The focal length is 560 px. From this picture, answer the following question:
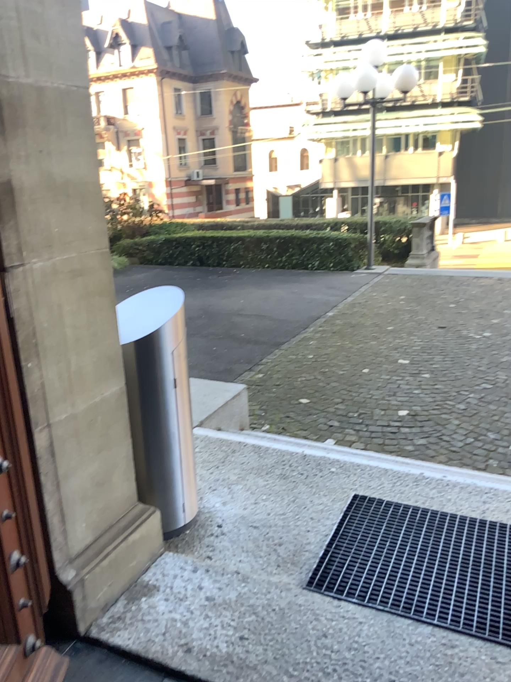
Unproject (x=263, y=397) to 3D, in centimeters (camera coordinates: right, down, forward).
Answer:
(8, 56, 500)

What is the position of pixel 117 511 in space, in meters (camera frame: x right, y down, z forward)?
(-0.54, 0.70, 2.21)

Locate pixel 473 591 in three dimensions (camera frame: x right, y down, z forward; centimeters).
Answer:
(80, 94, 205)

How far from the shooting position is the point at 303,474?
2.96 m

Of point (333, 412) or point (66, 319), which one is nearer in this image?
point (66, 319)

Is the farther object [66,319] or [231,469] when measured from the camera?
[231,469]

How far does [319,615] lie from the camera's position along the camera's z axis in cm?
198

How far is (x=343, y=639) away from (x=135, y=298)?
1584 millimetres

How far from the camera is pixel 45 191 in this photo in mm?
1710

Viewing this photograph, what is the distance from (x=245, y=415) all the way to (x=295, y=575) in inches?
95.1

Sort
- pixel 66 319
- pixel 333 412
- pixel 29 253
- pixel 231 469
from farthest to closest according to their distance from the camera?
1. pixel 333 412
2. pixel 231 469
3. pixel 66 319
4. pixel 29 253

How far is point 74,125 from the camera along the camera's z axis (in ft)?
5.95

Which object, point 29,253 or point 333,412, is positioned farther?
point 333,412

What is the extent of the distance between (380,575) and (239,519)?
706mm

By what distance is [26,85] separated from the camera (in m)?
1.61

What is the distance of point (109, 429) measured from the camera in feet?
6.96

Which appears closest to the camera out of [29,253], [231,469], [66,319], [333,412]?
[29,253]

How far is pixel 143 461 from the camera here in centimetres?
234

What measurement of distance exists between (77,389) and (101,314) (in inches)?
11.0

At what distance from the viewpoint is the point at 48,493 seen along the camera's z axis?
1.82 m

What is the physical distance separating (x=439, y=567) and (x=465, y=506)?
514 mm

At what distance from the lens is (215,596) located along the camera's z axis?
2.09 meters

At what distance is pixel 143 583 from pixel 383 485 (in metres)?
1.28
